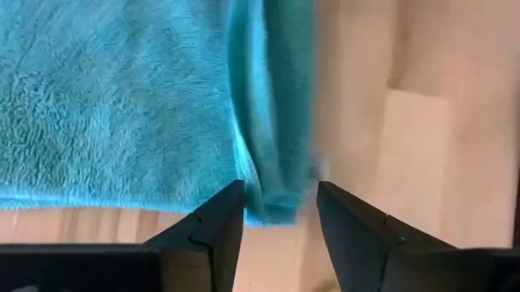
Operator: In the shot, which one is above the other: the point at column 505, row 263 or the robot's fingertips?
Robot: the robot's fingertips
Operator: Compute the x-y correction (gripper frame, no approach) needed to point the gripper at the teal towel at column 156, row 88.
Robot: left: 0.065 metres, then up: 0.038 metres
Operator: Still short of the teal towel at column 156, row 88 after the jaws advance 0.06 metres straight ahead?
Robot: no
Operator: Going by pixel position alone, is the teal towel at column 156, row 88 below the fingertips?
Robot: no
